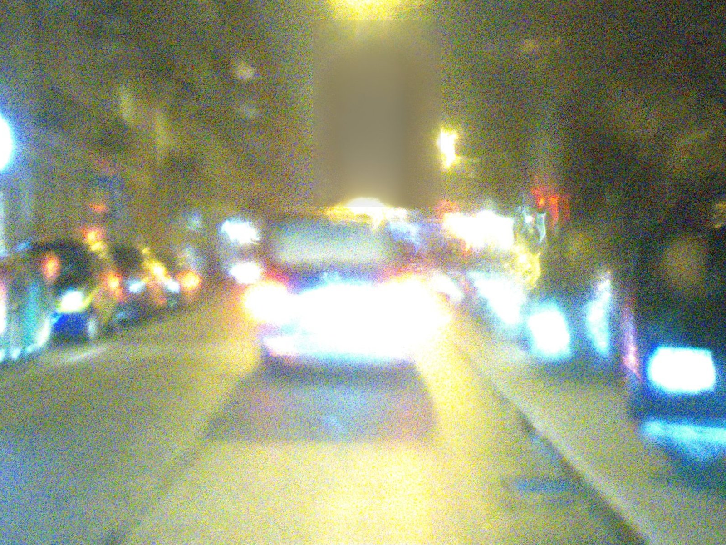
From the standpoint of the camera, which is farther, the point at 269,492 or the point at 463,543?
the point at 269,492

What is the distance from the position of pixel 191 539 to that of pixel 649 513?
2.79 metres

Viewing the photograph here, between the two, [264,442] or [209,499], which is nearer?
[209,499]

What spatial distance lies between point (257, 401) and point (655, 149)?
46242 millimetres

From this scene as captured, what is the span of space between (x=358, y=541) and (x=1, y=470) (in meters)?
3.73

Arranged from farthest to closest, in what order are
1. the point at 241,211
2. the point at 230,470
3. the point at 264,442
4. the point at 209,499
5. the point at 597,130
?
the point at 241,211 > the point at 597,130 > the point at 264,442 > the point at 230,470 > the point at 209,499

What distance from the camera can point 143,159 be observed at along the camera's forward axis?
51.1m

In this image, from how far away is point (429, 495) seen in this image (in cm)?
1008

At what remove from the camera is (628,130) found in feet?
199

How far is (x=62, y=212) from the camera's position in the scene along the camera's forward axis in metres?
41.9

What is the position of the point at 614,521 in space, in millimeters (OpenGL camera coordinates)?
(1480, -1455, -9147)

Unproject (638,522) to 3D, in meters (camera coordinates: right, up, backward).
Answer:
(1.58, -1.42, -8.90)

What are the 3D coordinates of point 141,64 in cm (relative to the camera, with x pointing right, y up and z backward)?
(-732, 683, -5144)

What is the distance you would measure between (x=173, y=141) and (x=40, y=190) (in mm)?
24708

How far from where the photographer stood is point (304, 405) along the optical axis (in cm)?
1542

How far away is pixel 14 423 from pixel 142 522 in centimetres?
539

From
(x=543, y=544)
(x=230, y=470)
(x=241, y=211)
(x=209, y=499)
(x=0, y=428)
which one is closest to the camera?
(x=543, y=544)

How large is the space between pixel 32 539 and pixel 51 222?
30.9 m

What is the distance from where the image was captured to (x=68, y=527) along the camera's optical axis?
8849mm

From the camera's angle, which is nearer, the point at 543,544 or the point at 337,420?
the point at 543,544

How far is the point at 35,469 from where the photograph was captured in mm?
11084

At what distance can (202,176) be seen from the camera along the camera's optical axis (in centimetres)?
6830

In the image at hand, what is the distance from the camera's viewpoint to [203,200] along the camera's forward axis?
68.5 m
